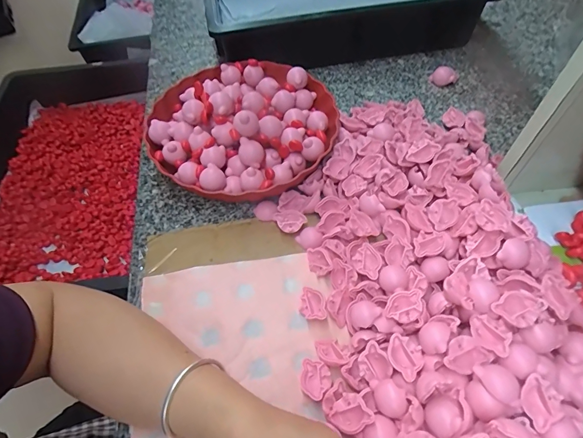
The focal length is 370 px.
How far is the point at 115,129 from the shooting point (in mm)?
839

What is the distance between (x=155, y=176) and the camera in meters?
0.472

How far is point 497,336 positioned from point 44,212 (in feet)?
2.562

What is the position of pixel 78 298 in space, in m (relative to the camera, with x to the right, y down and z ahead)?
(-0.184, 0.069, 0.316)

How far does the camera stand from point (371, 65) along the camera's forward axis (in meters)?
0.589

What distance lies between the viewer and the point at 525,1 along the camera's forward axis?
26.83 inches

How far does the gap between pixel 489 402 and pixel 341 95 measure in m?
0.433

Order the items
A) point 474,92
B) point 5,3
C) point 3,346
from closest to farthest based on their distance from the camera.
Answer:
point 3,346, point 474,92, point 5,3

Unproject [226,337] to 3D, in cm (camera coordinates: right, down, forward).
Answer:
(-6.2, 11.2, 34.7)

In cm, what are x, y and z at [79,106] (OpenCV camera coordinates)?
(-50.9, -27.0, 87.9)

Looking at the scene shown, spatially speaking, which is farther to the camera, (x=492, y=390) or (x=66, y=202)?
(x=66, y=202)

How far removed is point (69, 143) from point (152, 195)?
492mm

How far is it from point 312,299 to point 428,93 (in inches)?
14.90

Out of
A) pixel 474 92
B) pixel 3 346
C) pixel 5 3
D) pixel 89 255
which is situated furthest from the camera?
pixel 5 3

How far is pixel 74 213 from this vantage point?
70.9 cm

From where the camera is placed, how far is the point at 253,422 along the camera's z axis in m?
0.242

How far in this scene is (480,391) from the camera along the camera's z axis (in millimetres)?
280

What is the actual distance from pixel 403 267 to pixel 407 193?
8.7cm

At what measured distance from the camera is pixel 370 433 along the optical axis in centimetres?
28.0

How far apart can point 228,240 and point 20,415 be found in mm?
376

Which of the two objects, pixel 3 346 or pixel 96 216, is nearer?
pixel 3 346

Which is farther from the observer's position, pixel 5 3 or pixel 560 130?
pixel 5 3

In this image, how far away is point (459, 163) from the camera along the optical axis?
422mm
